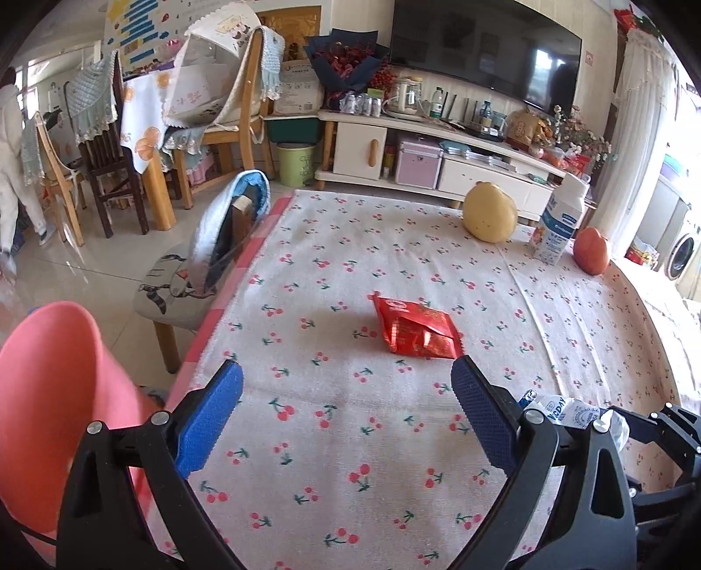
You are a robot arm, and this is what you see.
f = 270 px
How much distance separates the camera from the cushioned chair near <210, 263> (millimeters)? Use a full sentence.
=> Measured from the camera, the cushioned chair near <210, 263> is 332 mm away.
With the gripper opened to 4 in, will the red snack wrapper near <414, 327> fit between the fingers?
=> Yes.
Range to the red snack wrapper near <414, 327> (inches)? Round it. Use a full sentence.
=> The red snack wrapper near <414, 327> has a depth from the camera of 8 in.
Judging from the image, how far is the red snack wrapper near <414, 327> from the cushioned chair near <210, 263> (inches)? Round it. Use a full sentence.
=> The distance from the red snack wrapper near <414, 327> to the cushioned chair near <210, 263> is 11 in.
